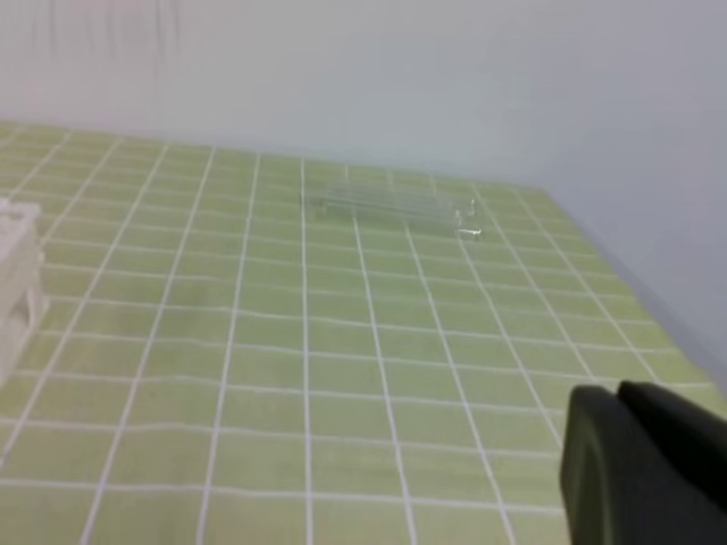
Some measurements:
Prompt: Looking at this photo, what's the depth of point (23, 200)? I need it in centimeters. Roughly is fine. Digits only.
Response: 56

Prompt: What's the distance to point (243, 249) from the camera position? I need it in centimeters. Roughly is fine. Digits only.
Response: 54

Prompt: What's the camera's distance to point (364, 224)? I need it in centimeters. Roughly is fine. Digits only.
Response: 62

Prompt: Let me check the distance from point (243, 249) to point (23, 200). I need it in centimeters. Roughly is fine. Digits only.
Response: 18

Prompt: How far is point (55, 414) located from point (269, 109)? I need it in centimeters. Roughly is fine. Digits only.
Response: 47

Prompt: Could you work out the distance between point (46, 366) and point (364, 224)? I need it in centimeters. Roughly is fine. Digits only.
Response: 32

Prompt: Please tell me the depth of point (46, 366) as seen from the camera. I need it in centimeters. Roughly is fine. Digits only.
Response: 38

Prompt: From this vantage point, how far off is point (350, 232)? I need it in centimeters. Roughly is fine. Digits only.
Response: 60

